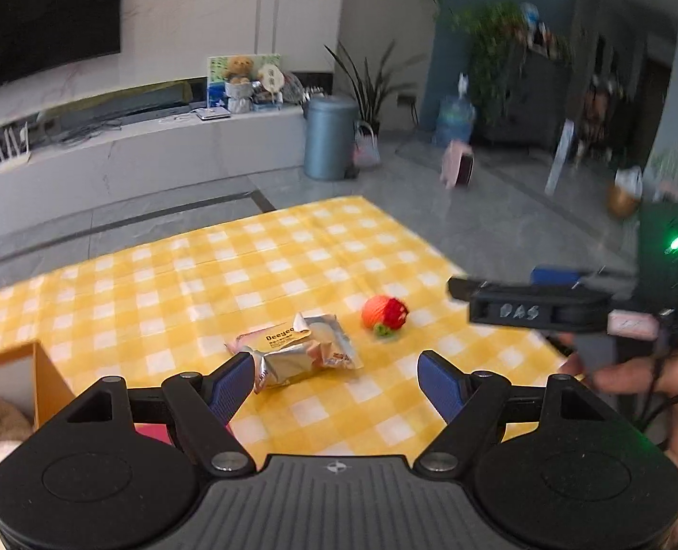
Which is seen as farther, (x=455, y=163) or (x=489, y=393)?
(x=455, y=163)

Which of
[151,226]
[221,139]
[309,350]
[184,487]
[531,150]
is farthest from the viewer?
[531,150]

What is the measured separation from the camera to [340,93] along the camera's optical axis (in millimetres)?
1994

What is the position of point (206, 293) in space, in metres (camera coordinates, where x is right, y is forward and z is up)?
(-0.168, 0.433, -0.023)

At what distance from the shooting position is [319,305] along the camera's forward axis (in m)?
0.44

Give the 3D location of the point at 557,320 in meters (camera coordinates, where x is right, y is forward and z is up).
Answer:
(0.126, 0.176, -0.026)

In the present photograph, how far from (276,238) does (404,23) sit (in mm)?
2147

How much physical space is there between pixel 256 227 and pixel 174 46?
146.0 centimetres

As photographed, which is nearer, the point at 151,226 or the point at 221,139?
the point at 151,226

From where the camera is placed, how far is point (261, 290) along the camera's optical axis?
1.469 ft

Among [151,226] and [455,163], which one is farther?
[455,163]

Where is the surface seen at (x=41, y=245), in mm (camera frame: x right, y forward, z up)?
(-1265, 1116, 122)

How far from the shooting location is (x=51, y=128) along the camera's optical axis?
1201 millimetres

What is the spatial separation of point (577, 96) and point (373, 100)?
312.1 cm

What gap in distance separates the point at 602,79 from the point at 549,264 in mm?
4183

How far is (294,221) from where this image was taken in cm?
59.0

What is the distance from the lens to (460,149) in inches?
68.96

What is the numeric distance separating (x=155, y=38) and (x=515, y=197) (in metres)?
2.15

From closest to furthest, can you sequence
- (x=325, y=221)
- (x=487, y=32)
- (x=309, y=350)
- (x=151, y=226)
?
(x=309, y=350) < (x=325, y=221) < (x=151, y=226) < (x=487, y=32)

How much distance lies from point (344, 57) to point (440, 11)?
33.40 inches

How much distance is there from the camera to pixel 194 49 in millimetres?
1406

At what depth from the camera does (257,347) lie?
33.0cm

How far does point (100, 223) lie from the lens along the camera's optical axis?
4.189 ft
